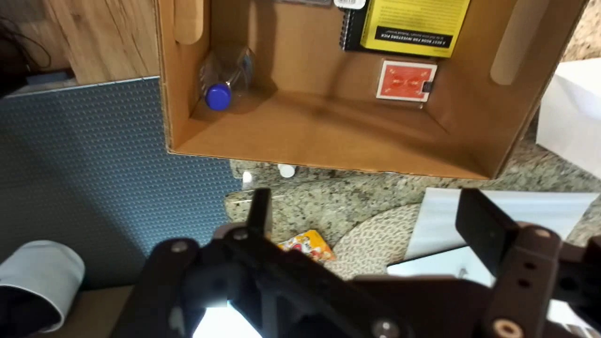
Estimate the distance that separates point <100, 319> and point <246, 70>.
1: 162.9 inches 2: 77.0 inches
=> 2
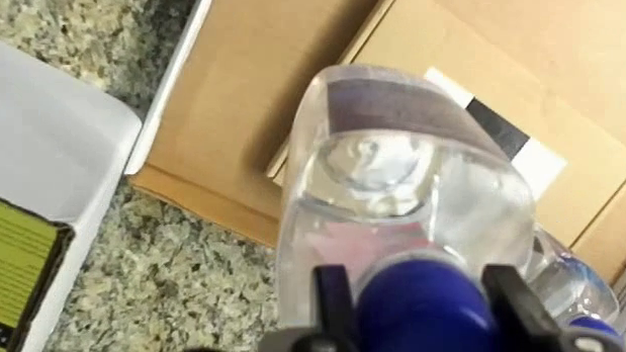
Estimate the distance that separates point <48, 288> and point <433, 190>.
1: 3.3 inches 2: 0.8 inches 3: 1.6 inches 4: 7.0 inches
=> 4
